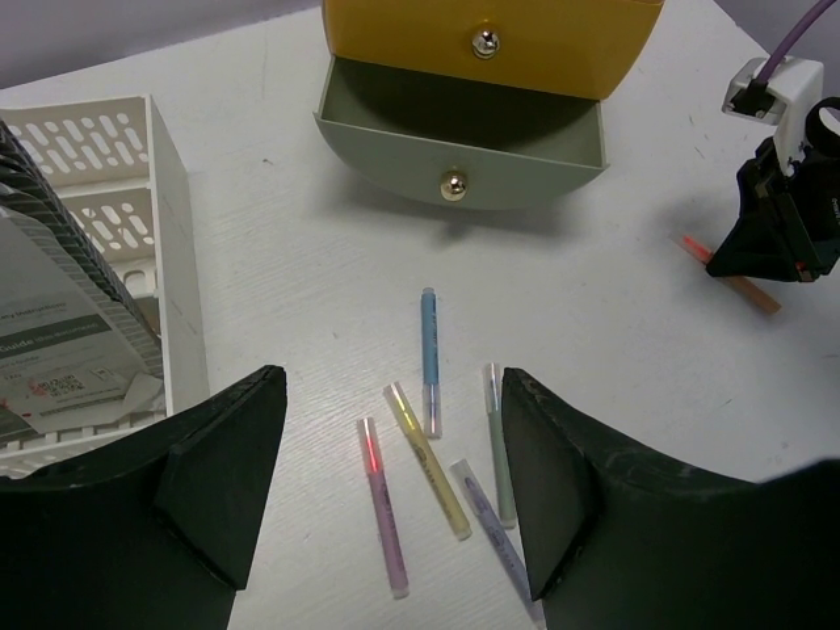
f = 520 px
vertically in the picture, does the blue pen near (433, 429) go down or up to reach the pink pen near (398, 578)? -> down
Assuming the green pen near (491, 370) does not move, does the gripper need to slide leftward to line up with it? -> no
Can you tell me which way the gripper should slide sideways to avoid the blue pen near (433, 429)? -> left
Which direction on screen, down or up, brings the green pen near (491, 370) to the pink pen near (398, 578)? -> down
